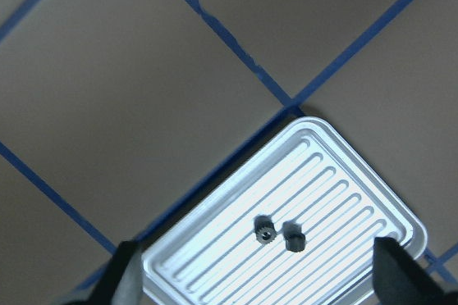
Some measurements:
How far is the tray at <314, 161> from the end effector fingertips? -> 23.1 centimeters.
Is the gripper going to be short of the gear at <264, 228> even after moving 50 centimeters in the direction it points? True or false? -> False.
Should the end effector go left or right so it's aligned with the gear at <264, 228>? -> Right.
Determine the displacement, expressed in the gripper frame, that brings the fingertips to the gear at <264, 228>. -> Right by 2.6 centimeters; down by 8.6 centimeters; forward by 21.9 centimeters.
